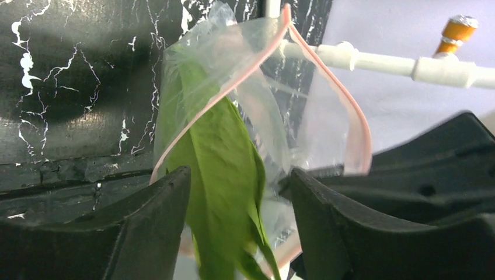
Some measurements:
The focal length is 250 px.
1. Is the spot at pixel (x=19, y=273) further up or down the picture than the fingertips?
down
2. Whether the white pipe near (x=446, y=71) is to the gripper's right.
yes
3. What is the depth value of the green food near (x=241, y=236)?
5.8 in
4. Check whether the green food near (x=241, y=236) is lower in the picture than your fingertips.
yes
